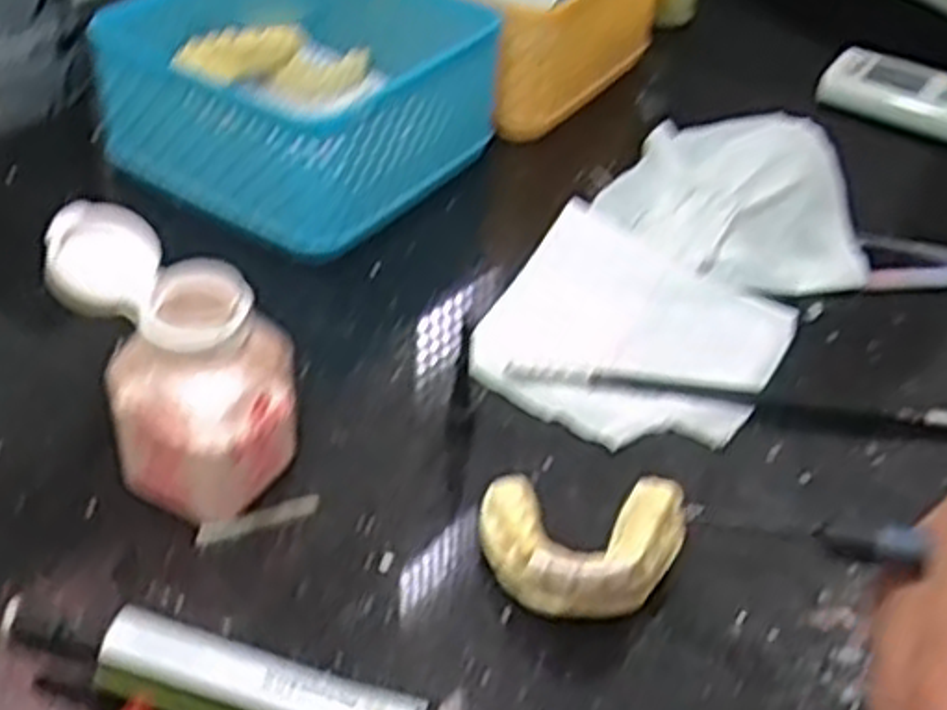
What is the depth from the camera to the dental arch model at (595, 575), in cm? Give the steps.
Opposite edges: (478, 535), (686, 535)
Physical size across the view ≈ 5.8 cm
Apparent size = 686 - 478 = 208 px
Focal length ≈ 1110 px
Depth = focal length * physical size / apparent size = 1110 * 5.8 / 208 = 31.0 cm
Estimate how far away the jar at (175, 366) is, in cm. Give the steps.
Opposite edges: (90, 200), (219, 522)
Physical size across the view ≈ 10.2 cm
Apparent size = sqrt((219 - 90)^2 + (522 - 200)^2) = 347 px
Depth = focal length * physical size / apparent size = 1110 * 10.2 / 347 = 32.6 cm
